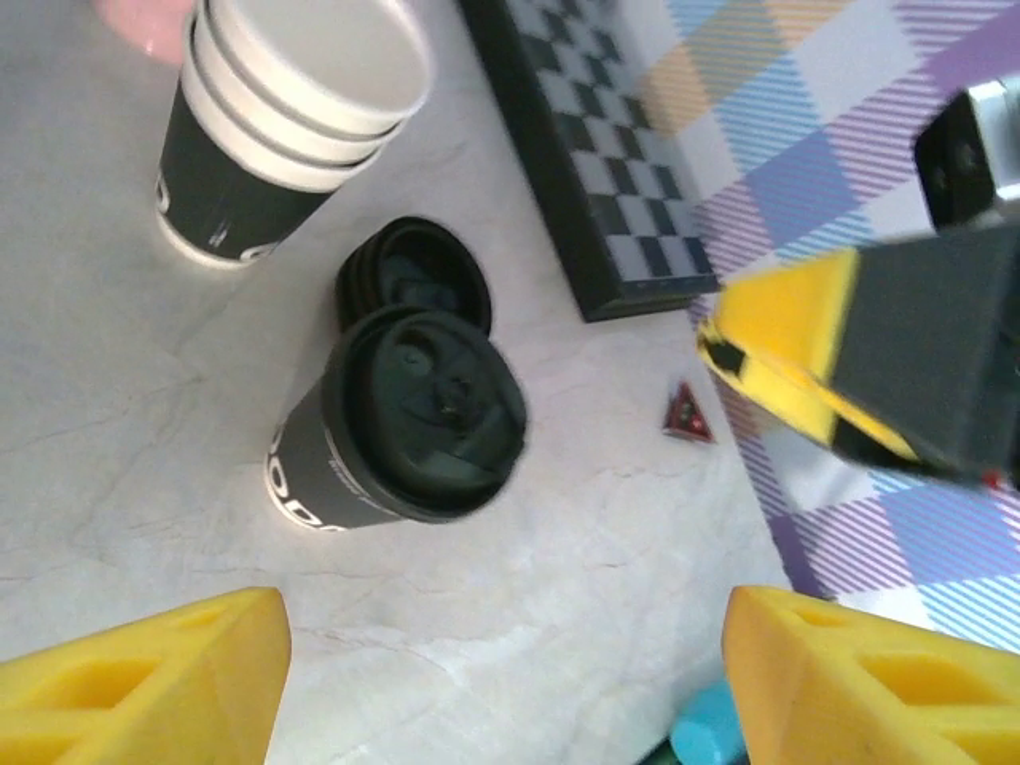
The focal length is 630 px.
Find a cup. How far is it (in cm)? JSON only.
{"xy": [408, 429], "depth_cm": 22.3}
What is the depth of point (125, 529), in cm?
26.1
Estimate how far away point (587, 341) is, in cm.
51.3
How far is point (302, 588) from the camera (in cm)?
30.0
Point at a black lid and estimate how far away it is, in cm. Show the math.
Location: (437, 397)
Edges: (359, 367), (518, 454)
Span in pixels = sqrt((518 - 359)**2 + (454 - 367)**2) = 181 px
Real span ~ 7.2 cm
Distance from the camera = focal length * real span / span in pixels = 630 * 7.2 / 181 = 25.1 cm
